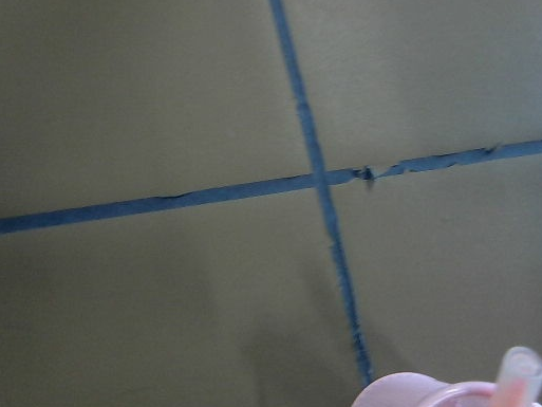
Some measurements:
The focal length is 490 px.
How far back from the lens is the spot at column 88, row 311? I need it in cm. 30.8 centimetres.
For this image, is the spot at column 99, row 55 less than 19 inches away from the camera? Yes.
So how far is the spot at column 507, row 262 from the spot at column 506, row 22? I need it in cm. 19.4 centimetres.
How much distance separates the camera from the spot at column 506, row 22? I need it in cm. 38.6 centimetres.
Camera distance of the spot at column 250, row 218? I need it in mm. 330 millimetres.
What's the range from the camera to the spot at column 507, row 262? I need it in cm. 33.5 centimetres.
